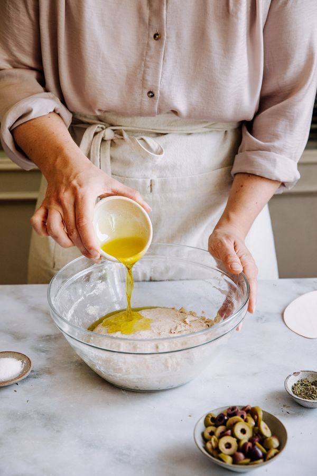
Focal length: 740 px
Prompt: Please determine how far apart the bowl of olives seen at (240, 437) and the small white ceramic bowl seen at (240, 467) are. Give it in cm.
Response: The real-world distance between the bowl of olives seen at (240, 437) and the small white ceramic bowl seen at (240, 467) is approximately 4 centimeters.

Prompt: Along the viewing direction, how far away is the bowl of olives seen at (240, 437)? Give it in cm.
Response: The bowl of olives seen at (240, 437) is at a depth of 88 centimeters.

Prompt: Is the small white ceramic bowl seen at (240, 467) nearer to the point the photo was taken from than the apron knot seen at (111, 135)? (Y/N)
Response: Y

